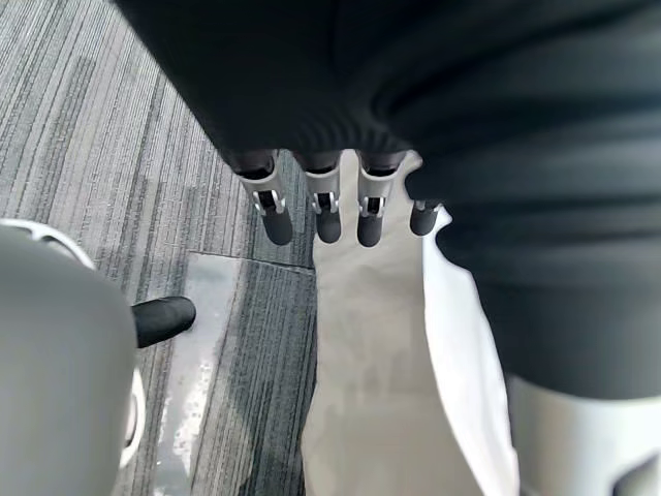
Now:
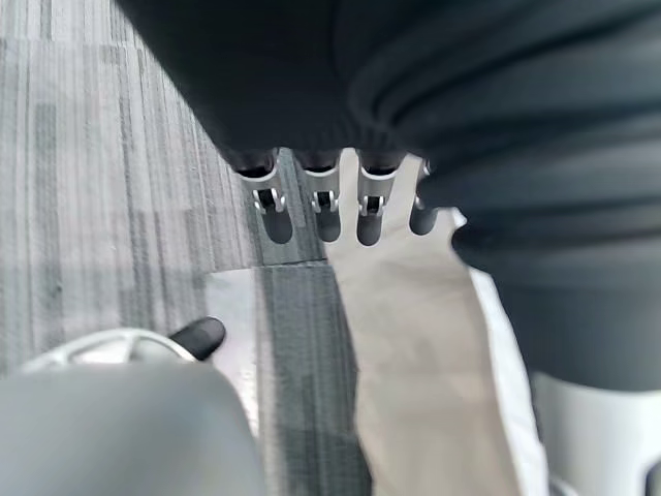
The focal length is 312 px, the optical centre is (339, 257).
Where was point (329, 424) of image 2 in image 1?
[278, 440]
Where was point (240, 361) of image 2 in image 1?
[202, 349]
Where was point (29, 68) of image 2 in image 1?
[82, 24]
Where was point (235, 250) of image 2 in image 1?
[228, 238]
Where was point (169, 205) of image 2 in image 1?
[176, 179]
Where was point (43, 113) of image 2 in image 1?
[83, 65]
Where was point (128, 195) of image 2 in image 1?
[139, 159]
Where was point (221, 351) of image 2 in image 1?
[186, 335]
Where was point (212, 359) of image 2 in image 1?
[175, 340]
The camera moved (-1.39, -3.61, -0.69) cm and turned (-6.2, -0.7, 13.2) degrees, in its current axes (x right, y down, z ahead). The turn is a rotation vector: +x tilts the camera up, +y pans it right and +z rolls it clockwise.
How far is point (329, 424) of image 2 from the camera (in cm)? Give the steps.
Same point in image 1: (278, 440)
Lens distortion: small
Without the rotation = (278, 440) rotated by (6.2, 0.7, -13.2) degrees = (322, 405)
Shift in y = 405 - 424 = -19 px
Pixels from centre = 405 - 257 = 148 px
Depth = (focal length * move down - pixels from centre * move ahead) / shift = (312 * (-3.61) - 148 * (-0.69)) / (-19) = (-1126.32 - (-102.12)) / (-19) = -1024.2 / (-19) = 53.9 cm
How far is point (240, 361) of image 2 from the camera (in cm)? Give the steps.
Same point in image 1: (202, 349)
Lens distortion: small
Without the rotation = (202, 349) rotated by (6.2, 0.7, -13.2) degrees = (230, 340)
Shift in y = 340 - 361 = -21 px
Pixels from centre = 340 - 257 = 83 px
Depth = (focal length * move down - pixels from centre * move ahead) / shift = (312 * (-3.61) - 83 * (-0.69)) / (-21) = (-1126.32 - (-57.27)) / (-21) = -1069.05 / (-21) = 50.9 cm
